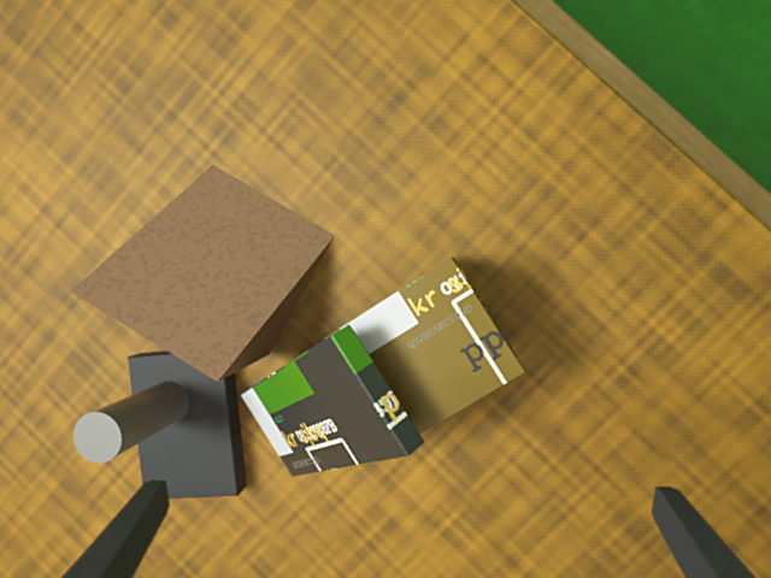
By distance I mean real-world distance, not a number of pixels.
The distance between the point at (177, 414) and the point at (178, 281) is 2.4 inches.
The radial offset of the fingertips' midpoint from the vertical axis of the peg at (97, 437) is 4.8 inches.
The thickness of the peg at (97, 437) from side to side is 0.7 inches.
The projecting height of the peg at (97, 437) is 2.1 inches.
